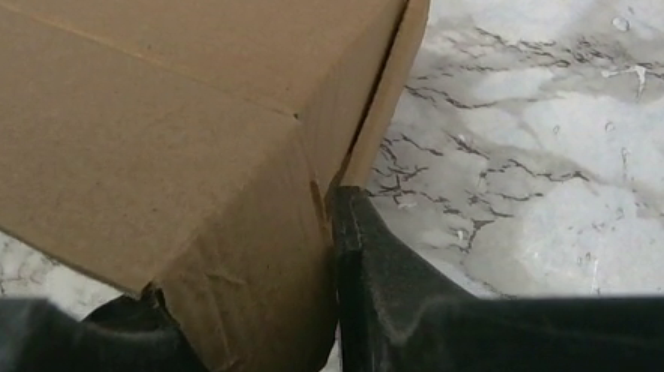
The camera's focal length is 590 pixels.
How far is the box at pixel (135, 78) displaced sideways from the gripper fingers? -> From here, 3.1 cm left.
